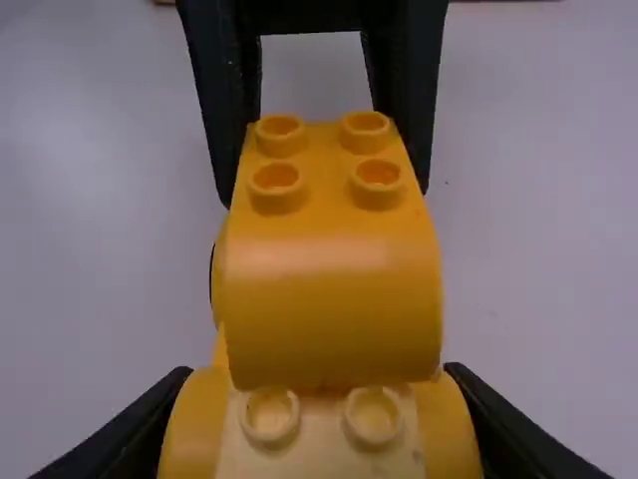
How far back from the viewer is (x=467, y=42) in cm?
27.0

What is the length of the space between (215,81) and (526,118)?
0.182 m

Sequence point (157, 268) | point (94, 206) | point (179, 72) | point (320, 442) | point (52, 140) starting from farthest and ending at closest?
point (179, 72) → point (52, 140) → point (94, 206) → point (157, 268) → point (320, 442)

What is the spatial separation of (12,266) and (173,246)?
0.183 feet

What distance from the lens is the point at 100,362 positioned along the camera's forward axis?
0.365 feet

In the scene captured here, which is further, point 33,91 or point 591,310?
point 33,91

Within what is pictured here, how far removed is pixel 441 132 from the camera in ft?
0.630

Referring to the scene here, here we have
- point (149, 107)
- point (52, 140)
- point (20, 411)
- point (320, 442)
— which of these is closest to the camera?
point (320, 442)

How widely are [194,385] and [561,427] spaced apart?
91 millimetres

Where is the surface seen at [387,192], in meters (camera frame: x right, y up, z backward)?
(0.010, 0.008, -0.060)

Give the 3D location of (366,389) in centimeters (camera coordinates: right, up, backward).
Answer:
(0.7, -2.2, -6.0)

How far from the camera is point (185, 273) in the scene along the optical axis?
5.23 inches

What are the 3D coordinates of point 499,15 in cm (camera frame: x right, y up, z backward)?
(14.3, 18.2, -30.8)

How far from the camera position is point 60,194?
16.2 centimetres

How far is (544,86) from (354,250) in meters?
0.229

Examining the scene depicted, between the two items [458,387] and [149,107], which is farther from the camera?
[149,107]

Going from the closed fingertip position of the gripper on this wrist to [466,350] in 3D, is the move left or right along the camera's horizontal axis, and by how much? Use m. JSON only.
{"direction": "right", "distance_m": 0.042}

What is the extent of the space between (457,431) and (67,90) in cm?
26.3

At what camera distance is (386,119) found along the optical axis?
0.251 feet

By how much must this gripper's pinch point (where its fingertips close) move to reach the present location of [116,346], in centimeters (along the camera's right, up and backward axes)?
(-6.1, 0.5, -2.0)

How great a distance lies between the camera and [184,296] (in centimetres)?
12.6

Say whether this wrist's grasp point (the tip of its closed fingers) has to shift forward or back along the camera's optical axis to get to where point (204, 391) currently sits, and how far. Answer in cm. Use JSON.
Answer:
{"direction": "back", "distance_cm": 2.9}

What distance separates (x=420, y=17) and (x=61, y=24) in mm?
336

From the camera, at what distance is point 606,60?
0.249 meters

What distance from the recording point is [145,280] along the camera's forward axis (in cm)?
13.1

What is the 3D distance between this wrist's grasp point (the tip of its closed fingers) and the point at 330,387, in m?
0.036
